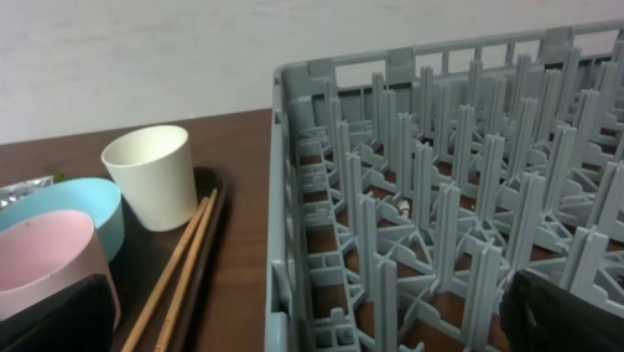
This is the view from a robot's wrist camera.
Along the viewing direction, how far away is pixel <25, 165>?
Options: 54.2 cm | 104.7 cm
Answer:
54.2 cm
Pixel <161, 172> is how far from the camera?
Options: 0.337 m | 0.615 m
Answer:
0.337 m
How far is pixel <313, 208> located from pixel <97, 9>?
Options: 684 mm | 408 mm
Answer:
408 mm
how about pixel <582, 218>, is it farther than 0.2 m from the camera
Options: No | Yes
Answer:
Yes
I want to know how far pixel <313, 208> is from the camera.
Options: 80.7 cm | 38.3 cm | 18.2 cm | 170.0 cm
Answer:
38.3 cm
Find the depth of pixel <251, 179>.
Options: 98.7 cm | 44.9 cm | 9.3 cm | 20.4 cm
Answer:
44.9 cm
